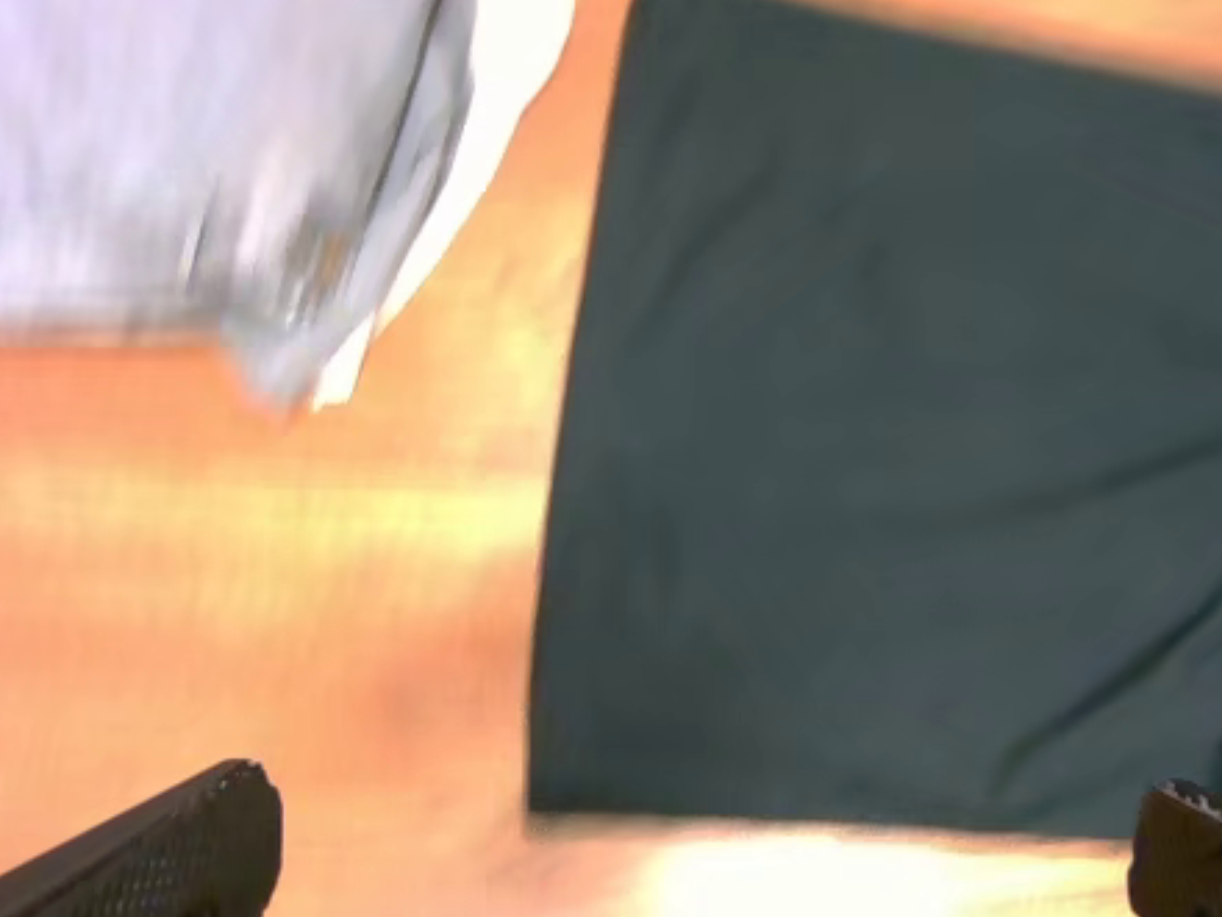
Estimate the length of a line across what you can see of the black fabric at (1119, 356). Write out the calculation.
True size ~ 43.6 cm
Opposite edges: (1053, 832), (1158, 83)
Apparent size = sqrt((1158 - 1053)**2 + (832 - 83)**2) = 756 px
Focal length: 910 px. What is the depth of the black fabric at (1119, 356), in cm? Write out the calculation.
Distance = focal length * true size / apparent size = 910 * 43.6 / 756 = 52.5 cm
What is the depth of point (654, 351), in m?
0.49
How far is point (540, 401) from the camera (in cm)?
48.5
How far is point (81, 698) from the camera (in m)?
0.45
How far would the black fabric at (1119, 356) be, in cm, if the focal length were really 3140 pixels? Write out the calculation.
Distance = focal length * true size / apparent size = 3140 * 43.6 / 756 = 181.1 cm
